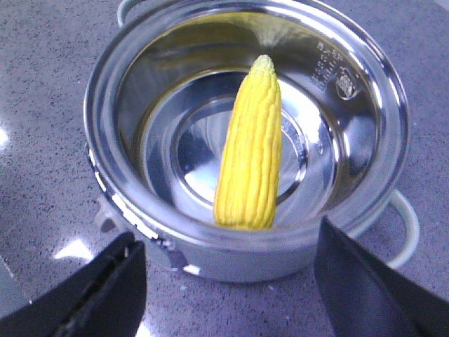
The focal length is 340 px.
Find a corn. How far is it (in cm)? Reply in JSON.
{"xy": [248, 179], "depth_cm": 26.3}
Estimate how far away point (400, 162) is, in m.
0.242
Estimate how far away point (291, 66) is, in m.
0.335
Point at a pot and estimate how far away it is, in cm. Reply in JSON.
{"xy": [165, 80], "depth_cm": 32.5}
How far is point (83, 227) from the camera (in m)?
0.344
